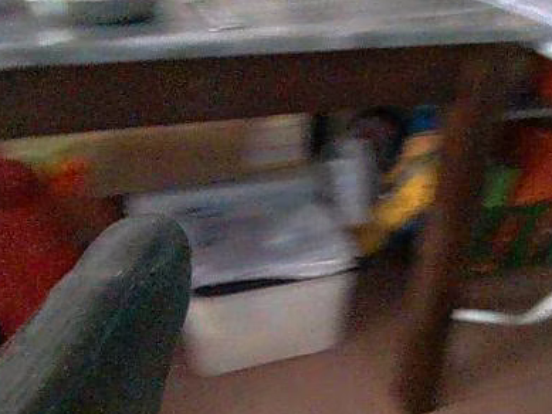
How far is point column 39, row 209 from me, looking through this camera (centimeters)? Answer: 83.9 centimeters
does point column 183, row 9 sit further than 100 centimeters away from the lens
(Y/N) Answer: N
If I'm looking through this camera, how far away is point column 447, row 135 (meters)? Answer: 0.734 meters
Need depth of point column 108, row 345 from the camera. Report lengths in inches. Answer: 2.7 inches
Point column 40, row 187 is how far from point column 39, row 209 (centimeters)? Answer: 5.3 centimeters
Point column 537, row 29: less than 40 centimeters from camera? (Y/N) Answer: N
